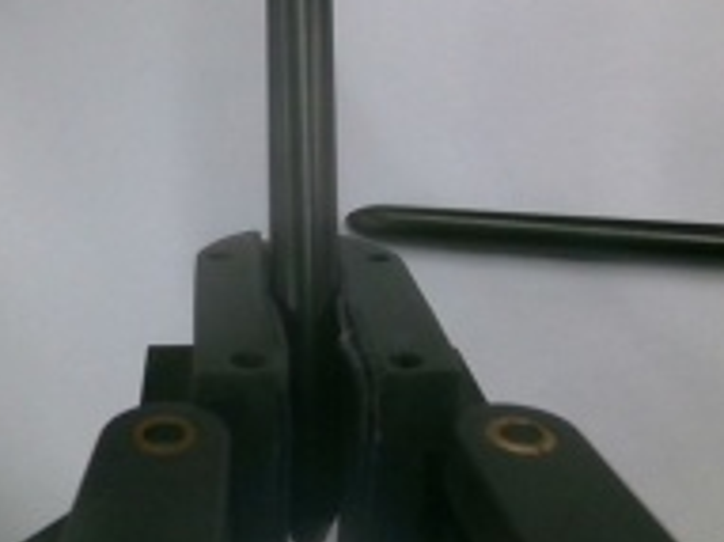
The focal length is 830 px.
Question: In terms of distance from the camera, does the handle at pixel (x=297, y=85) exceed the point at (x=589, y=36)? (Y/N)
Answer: N

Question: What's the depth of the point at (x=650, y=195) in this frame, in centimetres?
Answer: It's roughly 16.7 centimetres from the lens.

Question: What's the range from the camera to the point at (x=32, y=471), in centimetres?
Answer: Close to 15.3 centimetres.

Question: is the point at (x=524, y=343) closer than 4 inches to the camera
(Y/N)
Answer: N

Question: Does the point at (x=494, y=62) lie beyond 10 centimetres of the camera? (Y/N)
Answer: Y

